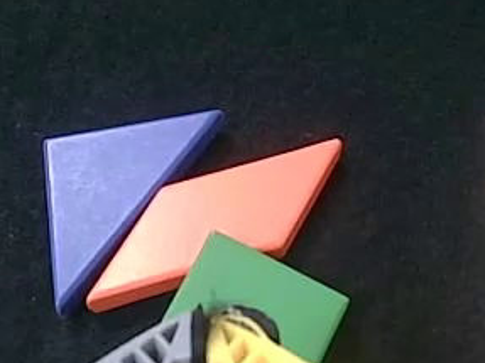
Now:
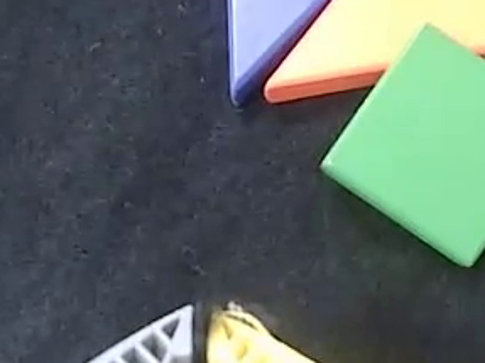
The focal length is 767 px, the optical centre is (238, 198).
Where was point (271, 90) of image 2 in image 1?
[92, 301]
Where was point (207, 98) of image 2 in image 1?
[38, 315]
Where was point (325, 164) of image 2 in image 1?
out of view
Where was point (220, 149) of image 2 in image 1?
[53, 360]
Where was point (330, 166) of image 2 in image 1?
out of view
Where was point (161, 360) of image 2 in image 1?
on the gripper
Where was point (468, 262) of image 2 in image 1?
out of view
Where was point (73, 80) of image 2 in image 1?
out of view
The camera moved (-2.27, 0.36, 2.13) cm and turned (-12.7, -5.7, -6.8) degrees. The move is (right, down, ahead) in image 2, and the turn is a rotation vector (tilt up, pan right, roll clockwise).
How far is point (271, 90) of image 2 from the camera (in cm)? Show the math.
In image 1: (92, 301)
Lens distortion: small
Corrected for the turn = (92, 301) rotated by (12.7, 5.7, 6.8) degrees = (169, 117)
Disparity in x = 169 - 271 = -102 px
Pixels from centre = 169 - 238 = -69 px
Depth = (focal length * move right - pixels from centre * move ahead) / disparity = (767 * (-2.27) - (-69) * 2.13) / (-102) = (-1741.09 - (-146.97)) / (-102) = -1594.12 / (-102) = 15.6 cm
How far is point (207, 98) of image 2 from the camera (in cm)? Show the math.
In image 1: (38, 315)
Lens distortion: small
Corrected for the turn = (38, 315) rotated by (12.7, 5.7, 6.8) degrees = (117, 124)
Disparity in x = 117 - 207 = -90 px
Pixels from centre = 117 - 238 = -121 px
Depth = (focal length * move right - pixels from centre * move ahead) / disparity = (767 * (-2.27) - (-121) * 2.13) / (-90) = (-1741.09 - (-257.73)) / (-90) = -1483.36 / (-90) = 16.5 cm
